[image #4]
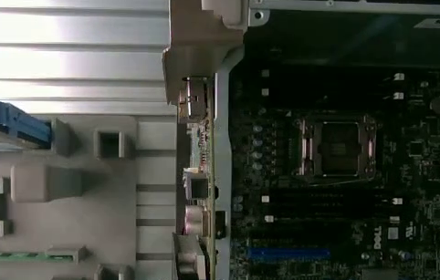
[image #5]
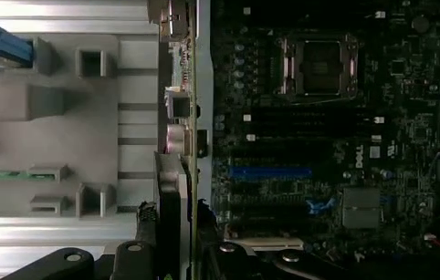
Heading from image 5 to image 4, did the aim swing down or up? Up.
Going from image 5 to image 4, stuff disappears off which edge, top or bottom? Bottom.
